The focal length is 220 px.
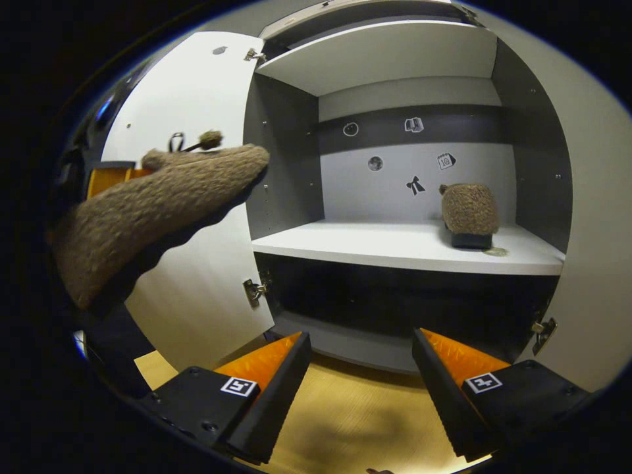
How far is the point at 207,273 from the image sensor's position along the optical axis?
0.29m

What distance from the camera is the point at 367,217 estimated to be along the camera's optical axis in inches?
20.39

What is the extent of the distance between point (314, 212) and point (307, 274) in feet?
0.60

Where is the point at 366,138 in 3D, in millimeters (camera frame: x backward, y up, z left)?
(-462, 283, -114)

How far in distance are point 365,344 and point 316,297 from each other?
221mm

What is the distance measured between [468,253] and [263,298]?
1.174 feet

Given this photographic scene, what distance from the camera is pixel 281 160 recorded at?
434 mm

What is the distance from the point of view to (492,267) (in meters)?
0.16

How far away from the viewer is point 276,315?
43.5cm

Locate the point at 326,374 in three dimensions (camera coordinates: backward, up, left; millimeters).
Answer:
(-373, -347, -5)

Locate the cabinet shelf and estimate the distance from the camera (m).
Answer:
(397,247), 0.256 m

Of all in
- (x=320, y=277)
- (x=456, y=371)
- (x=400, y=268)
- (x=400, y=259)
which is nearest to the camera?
(x=456, y=371)

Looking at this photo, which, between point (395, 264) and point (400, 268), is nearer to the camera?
point (395, 264)

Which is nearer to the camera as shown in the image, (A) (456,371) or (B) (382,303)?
(A) (456,371)

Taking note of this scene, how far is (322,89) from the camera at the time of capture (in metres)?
0.46

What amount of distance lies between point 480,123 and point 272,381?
57.5cm

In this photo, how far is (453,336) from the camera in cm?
26.9

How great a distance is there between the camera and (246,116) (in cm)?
32.8
